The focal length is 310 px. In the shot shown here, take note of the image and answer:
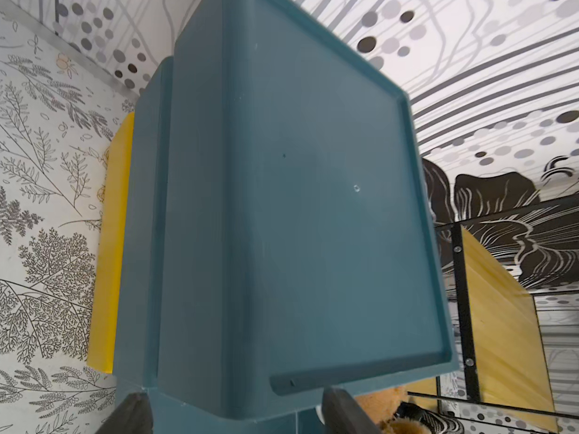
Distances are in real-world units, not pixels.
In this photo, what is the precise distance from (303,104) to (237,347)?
0.433ft

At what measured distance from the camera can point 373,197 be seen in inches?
8.67

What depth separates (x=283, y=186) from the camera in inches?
6.29

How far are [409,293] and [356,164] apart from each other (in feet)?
0.28

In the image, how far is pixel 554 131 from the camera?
0.40 meters

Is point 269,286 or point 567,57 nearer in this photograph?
point 269,286

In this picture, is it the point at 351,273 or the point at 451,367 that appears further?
the point at 451,367

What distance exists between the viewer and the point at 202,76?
6.83 inches

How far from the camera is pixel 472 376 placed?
1.317 ft

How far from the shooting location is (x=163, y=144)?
20.0 centimetres

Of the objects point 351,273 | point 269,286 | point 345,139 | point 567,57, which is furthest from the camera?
point 567,57

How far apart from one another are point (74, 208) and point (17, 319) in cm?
10.1

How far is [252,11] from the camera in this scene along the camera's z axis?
0.17 metres

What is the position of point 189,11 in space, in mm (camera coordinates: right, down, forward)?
(-96, -184, 292)

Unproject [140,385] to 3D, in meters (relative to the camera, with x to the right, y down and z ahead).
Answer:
(-0.081, 0.087, 0.158)

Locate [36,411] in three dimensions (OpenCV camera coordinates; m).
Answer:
(-0.200, 0.145, 0.214)

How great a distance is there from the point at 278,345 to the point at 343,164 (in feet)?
0.38

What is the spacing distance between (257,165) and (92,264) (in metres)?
0.22

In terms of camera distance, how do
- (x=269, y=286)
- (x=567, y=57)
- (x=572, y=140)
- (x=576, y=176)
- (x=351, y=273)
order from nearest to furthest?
(x=269, y=286) < (x=351, y=273) < (x=567, y=57) < (x=572, y=140) < (x=576, y=176)

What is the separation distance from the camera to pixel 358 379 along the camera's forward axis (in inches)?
6.26

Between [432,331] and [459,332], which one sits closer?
[432,331]

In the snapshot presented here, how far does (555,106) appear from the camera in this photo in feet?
1.23

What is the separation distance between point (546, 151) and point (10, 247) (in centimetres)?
56.0
